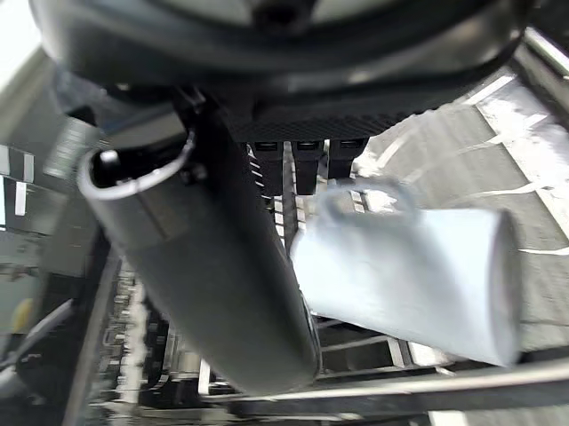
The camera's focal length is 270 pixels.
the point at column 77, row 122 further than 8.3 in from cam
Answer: yes
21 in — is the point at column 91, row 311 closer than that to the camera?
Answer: yes
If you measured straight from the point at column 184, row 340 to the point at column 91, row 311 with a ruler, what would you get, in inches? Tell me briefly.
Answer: It's about 8.5 in.
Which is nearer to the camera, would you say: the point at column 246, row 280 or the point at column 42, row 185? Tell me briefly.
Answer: Pretty sure it's the point at column 246, row 280.
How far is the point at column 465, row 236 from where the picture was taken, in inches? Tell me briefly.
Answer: That's 5.4 in.
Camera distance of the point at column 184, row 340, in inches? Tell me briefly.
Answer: Its depth is about 2.7 in.
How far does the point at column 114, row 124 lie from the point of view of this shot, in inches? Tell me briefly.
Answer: I'd estimate 1.9 in.
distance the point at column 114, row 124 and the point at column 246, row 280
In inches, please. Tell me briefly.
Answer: Roughly 1.5 in in a straight line.
